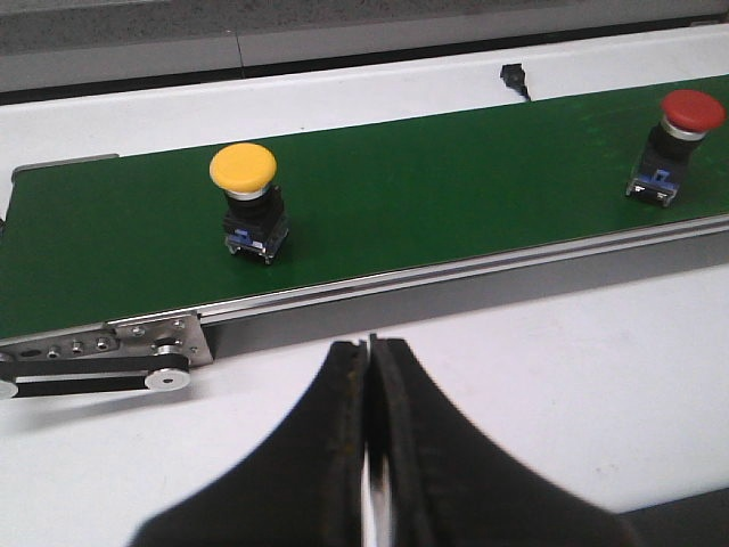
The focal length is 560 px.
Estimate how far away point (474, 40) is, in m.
0.643
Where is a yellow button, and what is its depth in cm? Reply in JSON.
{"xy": [248, 204], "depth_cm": 33.0}
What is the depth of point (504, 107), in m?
0.475
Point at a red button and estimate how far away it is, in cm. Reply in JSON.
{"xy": [678, 149], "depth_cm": 37.7}
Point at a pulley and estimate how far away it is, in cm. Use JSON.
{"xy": [172, 377], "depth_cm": 35.8}
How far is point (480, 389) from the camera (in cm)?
39.6
